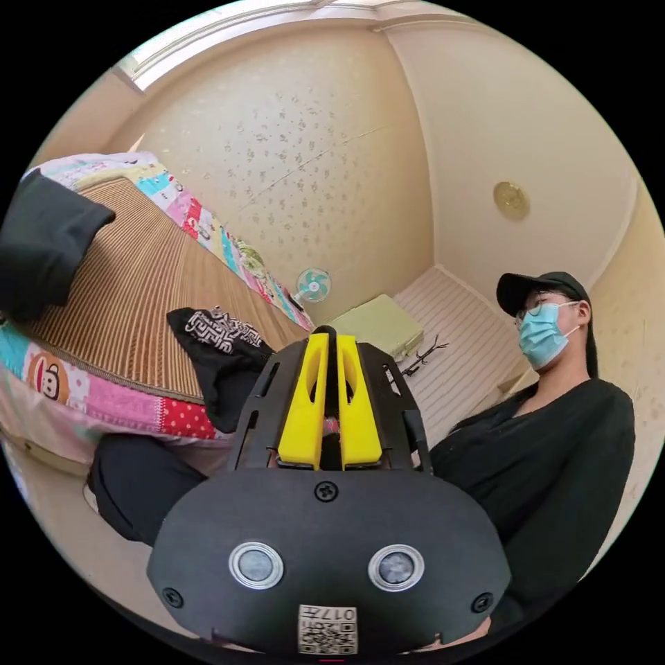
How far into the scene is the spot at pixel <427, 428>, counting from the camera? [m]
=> 2.46 m
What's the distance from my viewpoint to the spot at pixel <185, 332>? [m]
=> 0.35 m
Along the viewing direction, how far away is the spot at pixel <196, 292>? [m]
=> 0.51 m
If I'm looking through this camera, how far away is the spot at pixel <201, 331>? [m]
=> 0.37 m
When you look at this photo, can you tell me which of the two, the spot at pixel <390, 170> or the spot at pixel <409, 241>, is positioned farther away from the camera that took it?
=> the spot at pixel <409, 241>
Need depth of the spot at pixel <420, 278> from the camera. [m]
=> 3.33 m
